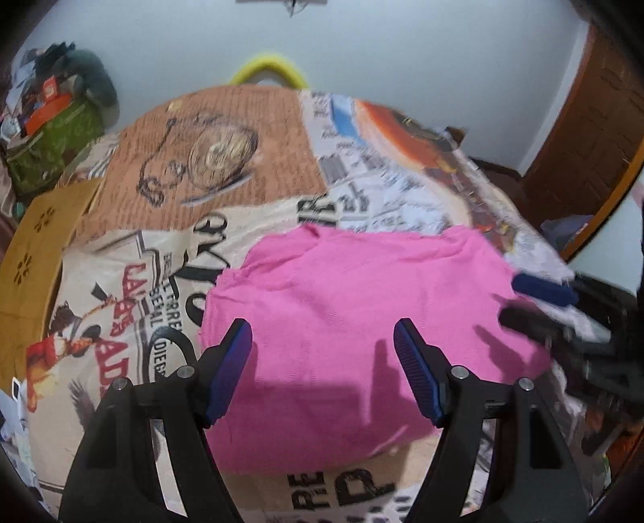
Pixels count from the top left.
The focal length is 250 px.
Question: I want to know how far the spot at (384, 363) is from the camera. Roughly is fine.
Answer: 6 in

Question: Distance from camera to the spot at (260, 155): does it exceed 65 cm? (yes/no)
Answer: no

